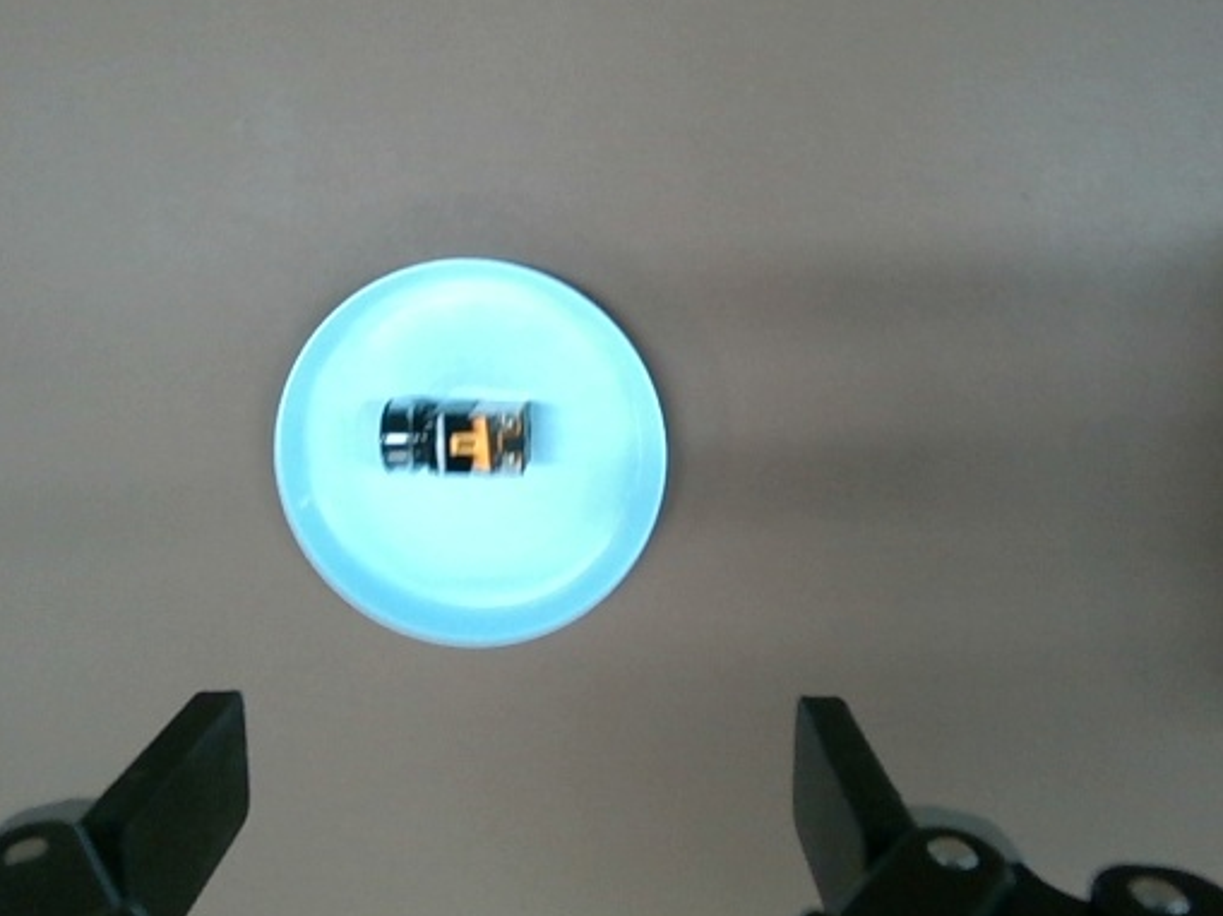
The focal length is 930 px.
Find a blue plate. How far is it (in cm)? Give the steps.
Pixel: (445, 558)
Edges: (275, 453), (664, 453)
Size in the image = 664 − 275 = 389 px
Actual size ≈ 18.6 cm
Depth = focal length × actual size / size in the image = 930 × 18.6 / 389 = 44.5 cm
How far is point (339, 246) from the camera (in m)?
0.445
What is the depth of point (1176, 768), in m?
0.471
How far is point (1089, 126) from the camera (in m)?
0.424
